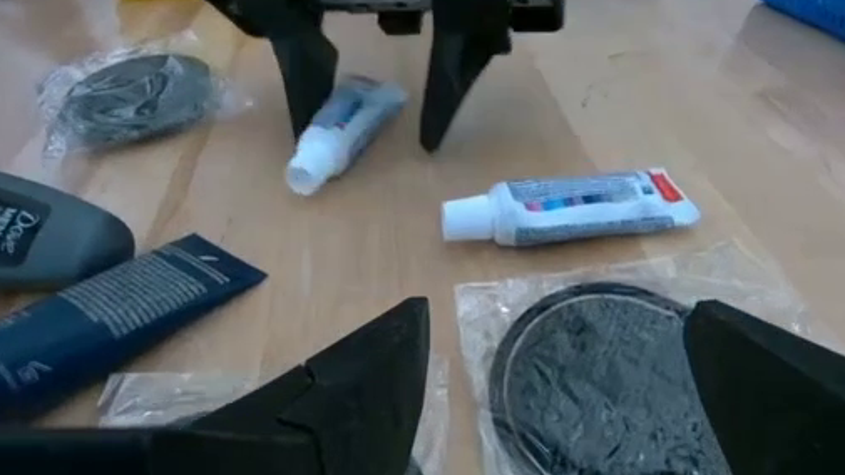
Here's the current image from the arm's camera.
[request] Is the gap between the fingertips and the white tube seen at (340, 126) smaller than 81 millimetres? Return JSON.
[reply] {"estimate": false}
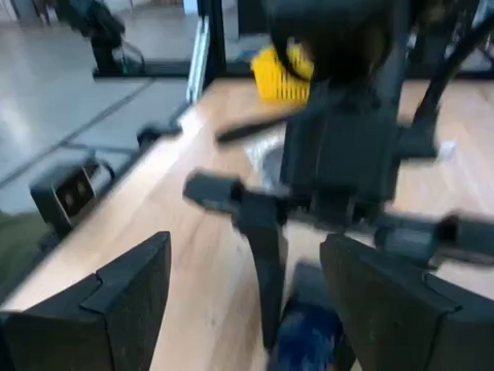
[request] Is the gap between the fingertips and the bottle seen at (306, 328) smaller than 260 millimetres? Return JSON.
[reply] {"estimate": true}
